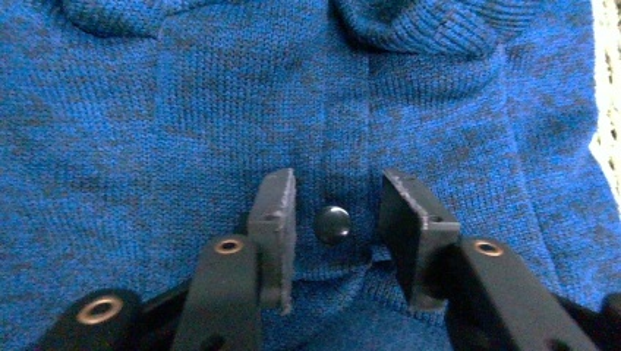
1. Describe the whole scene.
A blue knitted garment with a folded collar at the top fills most of the view. Two dark gripper fingers with metallic screws reach in from the bottom, with a shiny dark button between them. A pale, textured surface is visible along the right edge.
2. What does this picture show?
A robot gripper's two dark fingers are positioned over a blue knitted garment, on either side of a small dark button.
3. Depth to the black button at (333, 223), please. No need to be exact.
106 mm
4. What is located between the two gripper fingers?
A small, shiny dark button
